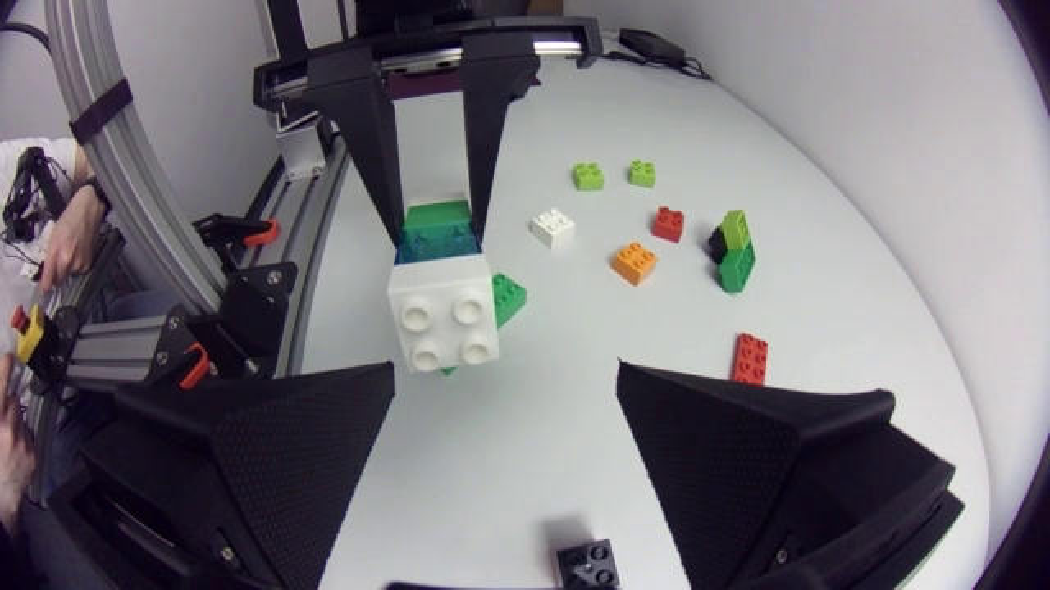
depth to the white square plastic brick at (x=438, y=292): 0.107 m.
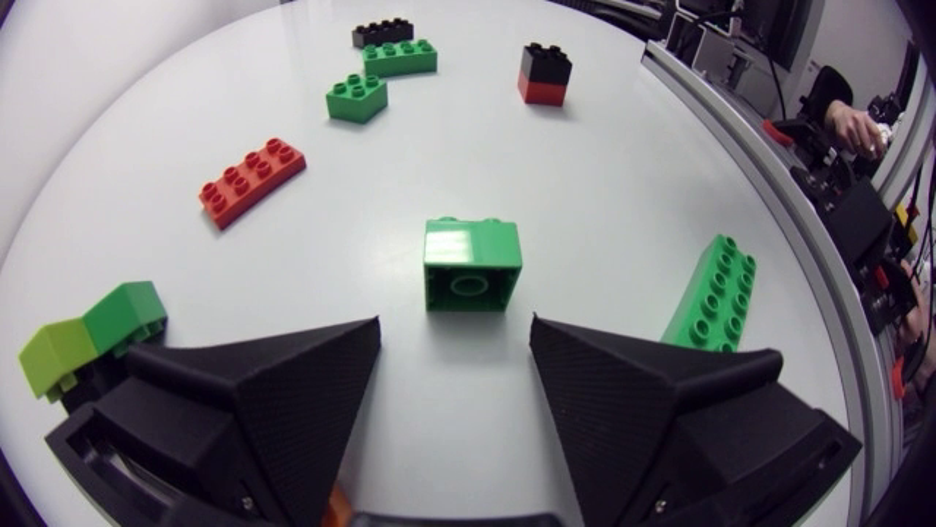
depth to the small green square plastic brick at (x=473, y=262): 0.104 m.
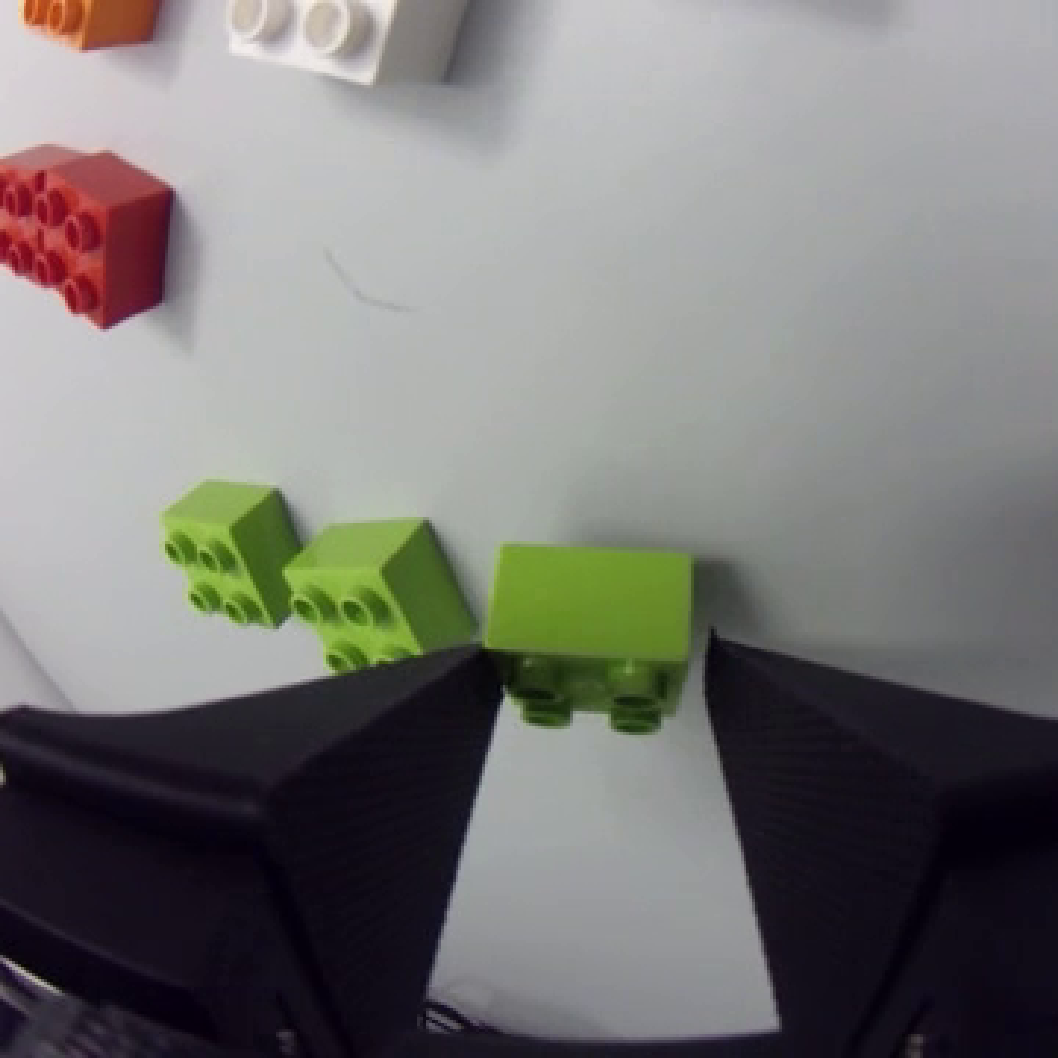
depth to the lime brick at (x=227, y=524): 0.138 m.
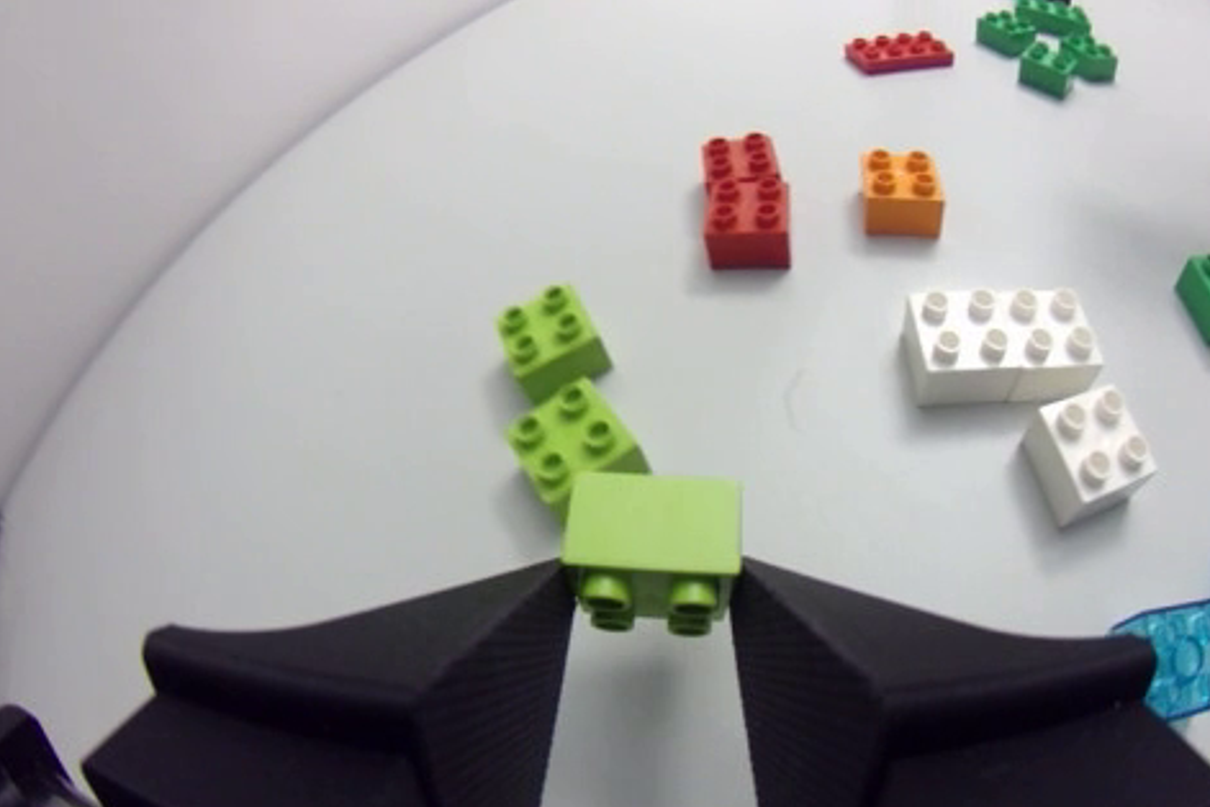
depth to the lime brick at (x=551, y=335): 0.195 m.
